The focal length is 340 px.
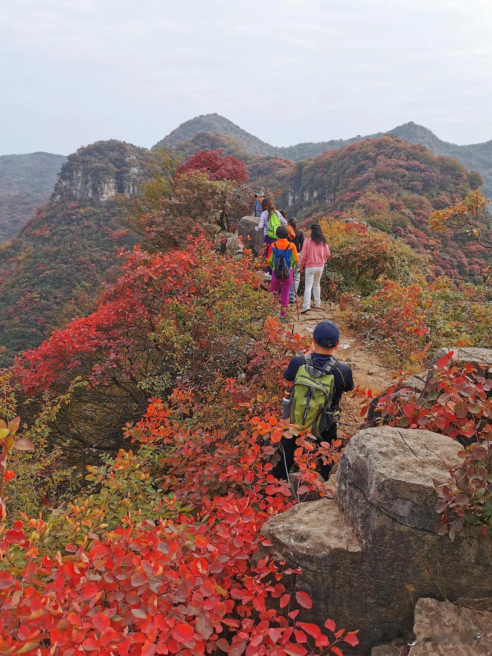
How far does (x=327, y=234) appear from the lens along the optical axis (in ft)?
35.6

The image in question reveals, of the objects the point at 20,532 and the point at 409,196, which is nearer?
the point at 20,532

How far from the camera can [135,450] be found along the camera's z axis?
5.84 metres

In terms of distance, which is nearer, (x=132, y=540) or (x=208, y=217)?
(x=132, y=540)

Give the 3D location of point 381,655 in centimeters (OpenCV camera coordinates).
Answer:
(67, 163, 171)

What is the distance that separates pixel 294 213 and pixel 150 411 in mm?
51434

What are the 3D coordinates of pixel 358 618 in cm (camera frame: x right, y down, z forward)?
(61, 159, 188)

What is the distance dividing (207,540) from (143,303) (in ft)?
14.8

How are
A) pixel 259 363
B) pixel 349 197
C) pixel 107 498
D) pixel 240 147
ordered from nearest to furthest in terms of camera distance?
pixel 107 498
pixel 259 363
pixel 349 197
pixel 240 147

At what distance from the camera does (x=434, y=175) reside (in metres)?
34.4

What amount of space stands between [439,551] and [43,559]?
215cm

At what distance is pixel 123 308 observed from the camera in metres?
5.98

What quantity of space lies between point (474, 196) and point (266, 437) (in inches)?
193

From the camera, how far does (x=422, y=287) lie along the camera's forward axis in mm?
8656

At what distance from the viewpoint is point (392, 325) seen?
247 inches

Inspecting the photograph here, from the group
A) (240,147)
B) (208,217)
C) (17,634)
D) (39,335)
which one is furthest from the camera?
(240,147)

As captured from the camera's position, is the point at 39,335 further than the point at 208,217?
Yes

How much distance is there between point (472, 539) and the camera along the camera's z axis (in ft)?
5.69

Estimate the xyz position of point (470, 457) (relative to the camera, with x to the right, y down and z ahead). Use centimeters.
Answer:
(115, 66, 176)

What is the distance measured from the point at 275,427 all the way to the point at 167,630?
4.26 feet

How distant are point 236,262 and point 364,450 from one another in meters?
4.94

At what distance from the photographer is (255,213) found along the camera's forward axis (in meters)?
10.9

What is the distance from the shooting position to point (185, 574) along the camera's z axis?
1749mm
